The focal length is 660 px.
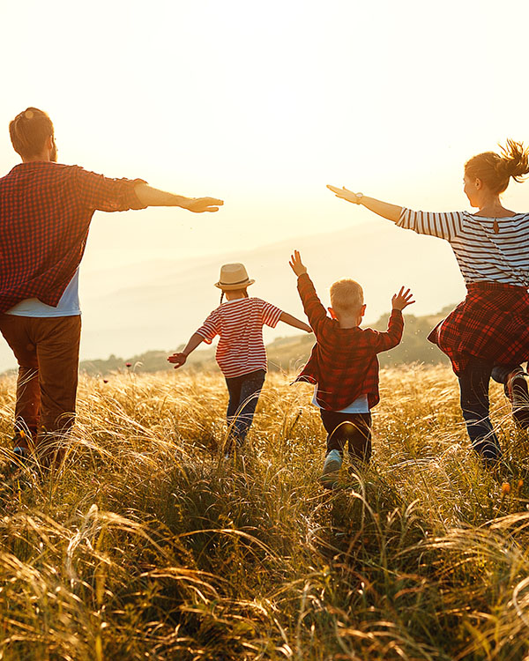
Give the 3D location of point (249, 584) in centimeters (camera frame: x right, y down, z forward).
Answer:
(-7, 111, 288)

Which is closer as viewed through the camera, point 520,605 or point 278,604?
point 520,605

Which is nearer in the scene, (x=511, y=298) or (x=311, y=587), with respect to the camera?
(x=311, y=587)

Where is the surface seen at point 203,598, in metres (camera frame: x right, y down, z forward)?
(-0.24, 1.06, 2.61)

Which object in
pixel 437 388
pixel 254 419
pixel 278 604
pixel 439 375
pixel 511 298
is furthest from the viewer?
pixel 439 375

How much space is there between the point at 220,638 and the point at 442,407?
397 centimetres

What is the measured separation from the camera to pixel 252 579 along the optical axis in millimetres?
2902

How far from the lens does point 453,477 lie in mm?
3801

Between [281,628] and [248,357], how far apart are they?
2950 millimetres

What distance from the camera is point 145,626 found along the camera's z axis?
2.45 m

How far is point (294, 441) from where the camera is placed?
5.10m

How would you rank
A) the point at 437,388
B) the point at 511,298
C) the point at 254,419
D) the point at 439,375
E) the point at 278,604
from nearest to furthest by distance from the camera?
1. the point at 278,604
2. the point at 511,298
3. the point at 254,419
4. the point at 437,388
5. the point at 439,375

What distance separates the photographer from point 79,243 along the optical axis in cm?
441

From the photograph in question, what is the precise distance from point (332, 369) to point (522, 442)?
4.01ft

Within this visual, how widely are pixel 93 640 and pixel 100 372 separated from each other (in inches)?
305

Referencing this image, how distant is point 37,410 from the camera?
4766mm

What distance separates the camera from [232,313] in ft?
17.2

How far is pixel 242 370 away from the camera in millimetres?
5195

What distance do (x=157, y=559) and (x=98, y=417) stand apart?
2283mm

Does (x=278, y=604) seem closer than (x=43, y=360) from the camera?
Yes

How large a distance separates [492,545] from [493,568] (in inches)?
4.5

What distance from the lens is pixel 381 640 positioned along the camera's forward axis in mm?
2324

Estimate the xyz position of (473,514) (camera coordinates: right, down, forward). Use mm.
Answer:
(1027, 902, 3248)
